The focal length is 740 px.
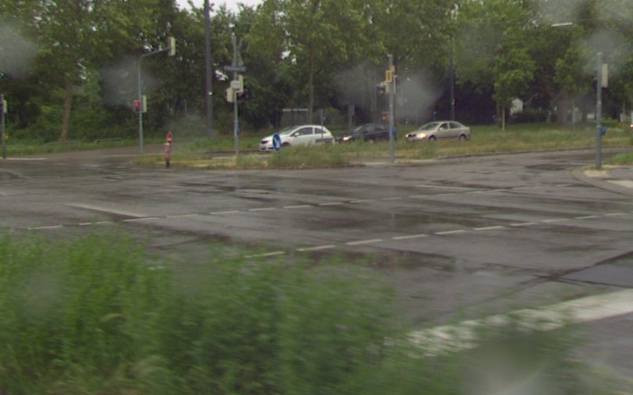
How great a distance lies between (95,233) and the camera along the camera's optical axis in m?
10.8

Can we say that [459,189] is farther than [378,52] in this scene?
No

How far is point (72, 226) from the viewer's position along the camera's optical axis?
11557mm

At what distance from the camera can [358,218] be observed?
11.7m

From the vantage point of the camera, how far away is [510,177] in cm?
1842

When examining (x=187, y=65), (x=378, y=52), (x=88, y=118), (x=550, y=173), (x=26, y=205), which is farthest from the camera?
(x=187, y=65)

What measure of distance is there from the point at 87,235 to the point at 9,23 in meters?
40.8

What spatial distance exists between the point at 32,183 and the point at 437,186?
10.9 meters

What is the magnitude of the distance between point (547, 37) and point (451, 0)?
1554 cm

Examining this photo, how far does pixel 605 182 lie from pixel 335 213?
753cm

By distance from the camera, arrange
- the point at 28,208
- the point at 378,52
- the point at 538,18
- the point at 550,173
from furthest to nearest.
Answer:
the point at 538,18 > the point at 378,52 > the point at 550,173 > the point at 28,208

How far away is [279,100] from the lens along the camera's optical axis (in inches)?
2227

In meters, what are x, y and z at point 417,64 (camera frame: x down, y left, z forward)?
(-10.23, -8.10, 57.21)

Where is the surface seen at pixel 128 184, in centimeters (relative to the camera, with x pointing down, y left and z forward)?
(-34, 472, 1924)

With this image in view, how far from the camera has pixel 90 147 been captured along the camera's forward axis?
4494 centimetres

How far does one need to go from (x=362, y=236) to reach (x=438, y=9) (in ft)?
149

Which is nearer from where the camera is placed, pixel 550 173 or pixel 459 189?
pixel 459 189

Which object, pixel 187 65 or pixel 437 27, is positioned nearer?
pixel 437 27

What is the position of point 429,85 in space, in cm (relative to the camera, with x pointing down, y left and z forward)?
(-1030, -1073, 6839)

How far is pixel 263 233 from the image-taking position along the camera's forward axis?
10.4 m

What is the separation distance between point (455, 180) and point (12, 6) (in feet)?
114

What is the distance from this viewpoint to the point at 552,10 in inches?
2441

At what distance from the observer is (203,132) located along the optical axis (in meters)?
52.7
